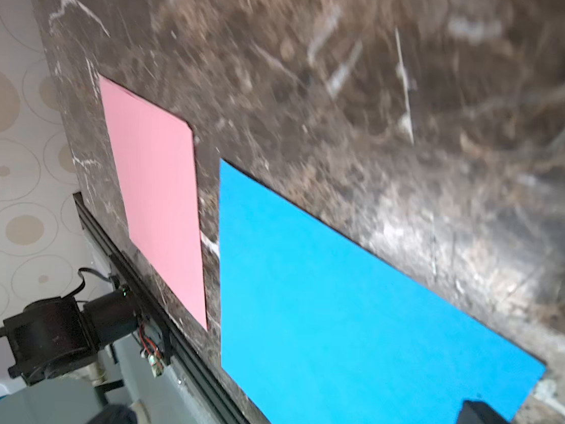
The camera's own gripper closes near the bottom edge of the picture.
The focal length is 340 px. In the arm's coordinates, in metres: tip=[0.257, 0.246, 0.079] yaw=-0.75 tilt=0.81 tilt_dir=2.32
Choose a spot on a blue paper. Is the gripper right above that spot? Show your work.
Blue paper: pixel (353, 356)
Where the gripper would land: (421, 311)
Gap right in the image ≈ -0.031 m
Gap up in the image ≈ -0.044 m
Image right, in the arm's axes = (cos(yaw), sin(yaw)) = (cos(-0.75), sin(-0.75)) = (0.732, -0.682)
Image up, in the arm's axes = (-sin(yaw), cos(yaw)) = (0.682, 0.732)
Move = gap right × image right + gap up × image up = -0.031 × (0.732, -0.682) + (-0.044) × (0.682, 0.732) = (-0.053, -0.011) m
New position = tip + move = (0.257, 0.246) + (-0.053, -0.011) = (0.204, 0.235) m
Distance to move = √((-0.053)² + (-0.011)²) = 0.054 m
Lined up (within 0.02 m)? 0.054 ≥ 0.02, so no
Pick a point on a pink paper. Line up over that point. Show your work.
Pink paper: pixel (151, 138)
Where the gripper would land: (421, 311)
Gap right in the image ≈ -0.256 m
Gap up in the image ≈ 0.032 m
Image right, in the arm's axes = (cos(yaw), sin(yaw)) = (cos(-0.75), sin(-0.75)) = (0.732, -0.682)
Image up, in the arm's axes = (-sin(yaw), cos(yaw)) = (0.682, 0.732)
Move = gap right × image right + gap up × image up = -0.256 × (0.732, -0.682) + 0.032 × (0.682, 0.732) = (-0.166, 0.198) m
New position = tip + move = (0.257, 0.246) + (-0.166, 0.198) = (0.091, 0.444) m
Distance to move = √((-0.166)² + 0.198²) = 0.258 m
Already lined up (within 0.02 m)? 0.258 ≥ 0.02, so no
